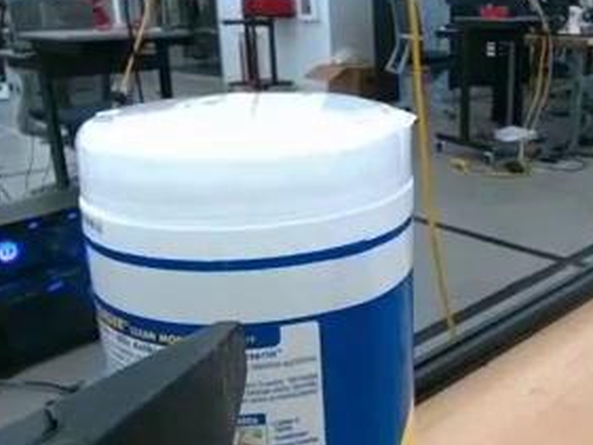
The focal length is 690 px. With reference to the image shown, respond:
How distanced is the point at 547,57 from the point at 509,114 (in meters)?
0.501

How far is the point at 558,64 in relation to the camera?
4.531m

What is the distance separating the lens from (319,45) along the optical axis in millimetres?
6013

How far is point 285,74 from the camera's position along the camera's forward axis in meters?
6.285

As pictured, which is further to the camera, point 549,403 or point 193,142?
point 549,403

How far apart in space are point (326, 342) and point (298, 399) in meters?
0.019

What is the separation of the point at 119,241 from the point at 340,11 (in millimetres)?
6057

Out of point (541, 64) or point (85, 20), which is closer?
point (85, 20)

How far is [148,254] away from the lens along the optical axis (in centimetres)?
19.2

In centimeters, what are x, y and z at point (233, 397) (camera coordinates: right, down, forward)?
(-0.9, 2.6, 10.6)

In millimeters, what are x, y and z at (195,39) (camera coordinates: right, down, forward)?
(-371, -700, 2711)

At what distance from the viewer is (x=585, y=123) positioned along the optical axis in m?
4.683

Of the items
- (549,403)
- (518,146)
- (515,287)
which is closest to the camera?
(549,403)

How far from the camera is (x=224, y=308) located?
189mm

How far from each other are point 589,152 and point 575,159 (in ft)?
0.644

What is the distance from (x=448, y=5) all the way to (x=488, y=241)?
1896 millimetres

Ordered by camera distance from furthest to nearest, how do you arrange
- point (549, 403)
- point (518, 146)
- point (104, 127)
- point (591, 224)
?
point (518, 146) > point (591, 224) > point (549, 403) > point (104, 127)

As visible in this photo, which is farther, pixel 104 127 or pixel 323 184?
pixel 104 127

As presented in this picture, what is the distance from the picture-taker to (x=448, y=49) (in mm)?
4734

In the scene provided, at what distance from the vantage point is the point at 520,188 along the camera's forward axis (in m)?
3.786

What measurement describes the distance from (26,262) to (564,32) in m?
3.554

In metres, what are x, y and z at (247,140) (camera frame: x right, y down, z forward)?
(-0.012, -0.022, 0.188)

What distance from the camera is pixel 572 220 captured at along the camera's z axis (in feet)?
10.477
